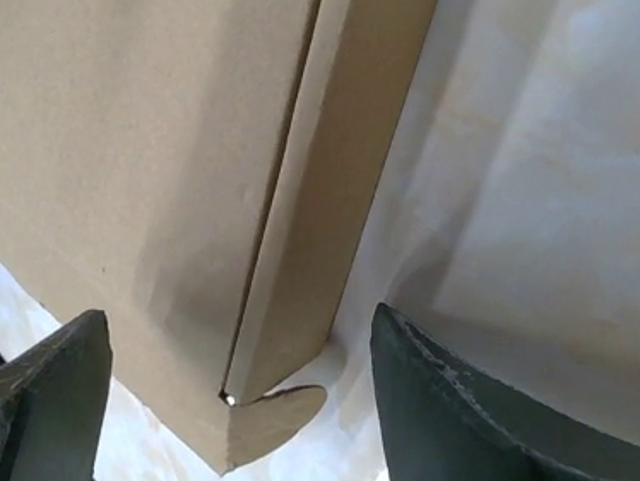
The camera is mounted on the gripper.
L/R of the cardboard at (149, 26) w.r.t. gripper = Left
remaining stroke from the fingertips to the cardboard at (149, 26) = 1.4 in
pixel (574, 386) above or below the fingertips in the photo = Below
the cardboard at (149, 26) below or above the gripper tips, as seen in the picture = Above
